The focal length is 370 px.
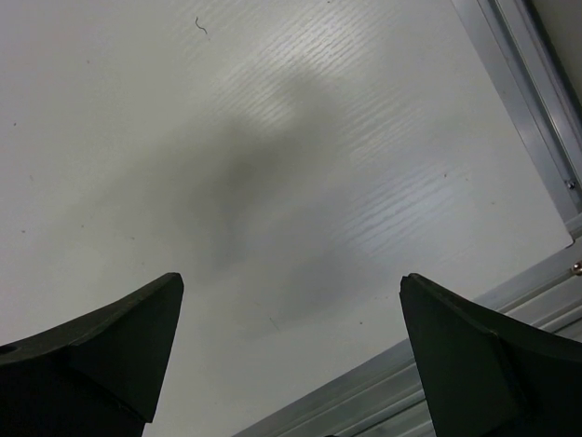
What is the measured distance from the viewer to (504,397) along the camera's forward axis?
75 millimetres

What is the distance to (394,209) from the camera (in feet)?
0.82

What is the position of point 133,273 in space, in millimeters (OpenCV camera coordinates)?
(-115, 40, 269)

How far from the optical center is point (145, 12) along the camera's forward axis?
0.701ft

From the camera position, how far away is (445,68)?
0.724ft

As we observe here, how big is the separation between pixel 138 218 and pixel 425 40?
8.54 inches

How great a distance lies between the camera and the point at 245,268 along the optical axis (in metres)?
0.27

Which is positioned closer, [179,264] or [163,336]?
[163,336]

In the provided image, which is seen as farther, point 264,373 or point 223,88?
point 264,373

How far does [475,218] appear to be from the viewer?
0.824 ft

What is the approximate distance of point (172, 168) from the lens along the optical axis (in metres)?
0.24

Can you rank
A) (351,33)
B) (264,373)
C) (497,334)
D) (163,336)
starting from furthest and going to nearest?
(264,373) > (351,33) > (163,336) > (497,334)

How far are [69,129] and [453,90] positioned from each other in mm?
244

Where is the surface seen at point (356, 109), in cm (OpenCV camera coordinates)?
(4.1, -6.8, 22.9)

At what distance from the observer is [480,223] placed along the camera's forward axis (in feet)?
0.83

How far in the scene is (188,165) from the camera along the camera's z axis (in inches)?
9.54

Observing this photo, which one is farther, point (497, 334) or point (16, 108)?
point (16, 108)

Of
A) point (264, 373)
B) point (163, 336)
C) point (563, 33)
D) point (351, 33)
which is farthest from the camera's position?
point (264, 373)

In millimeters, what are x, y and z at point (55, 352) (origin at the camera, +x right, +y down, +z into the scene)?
(-46, 26, 71)

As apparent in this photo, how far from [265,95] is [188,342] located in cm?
19.5

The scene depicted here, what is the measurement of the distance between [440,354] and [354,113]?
0.16 m

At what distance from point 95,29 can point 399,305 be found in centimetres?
27.1

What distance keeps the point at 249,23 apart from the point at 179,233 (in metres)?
0.14
